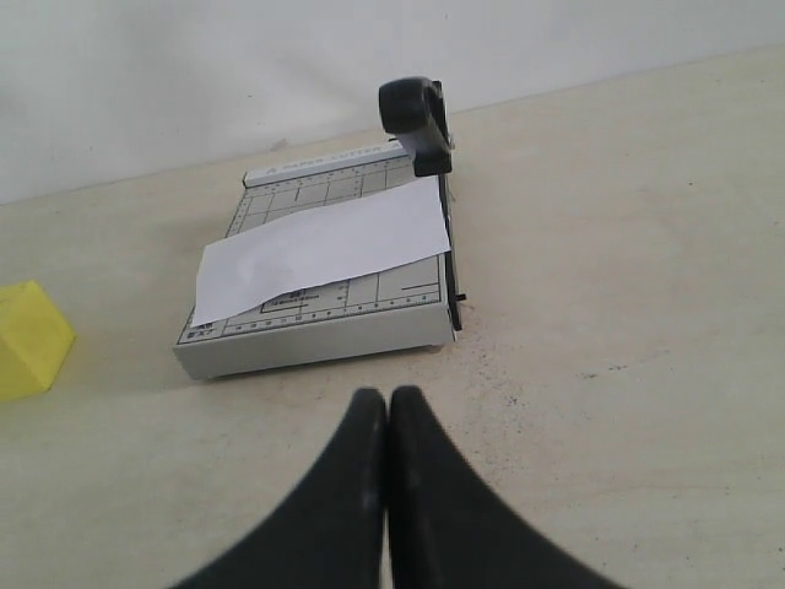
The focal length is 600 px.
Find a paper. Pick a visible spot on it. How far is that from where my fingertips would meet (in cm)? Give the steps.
Where the fingertips would meet: at (387, 430), depth ≈ 12.0 cm
Paper: at (320, 246), depth ≈ 43.4 cm
Ahead = object depth − fingertip depth = 43.4 − 12.0 = 31.4 cm
Right of the fingertips ≈ -5.0 cm
Down from the fingertips ≈ -4.9 cm
Total distance = √(ahead² + right² + down²) = √(31.4² + (-5.0)² + (-4.9)²) = 32.2 cm
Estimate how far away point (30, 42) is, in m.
0.644
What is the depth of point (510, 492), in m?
0.292
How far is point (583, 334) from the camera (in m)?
0.360
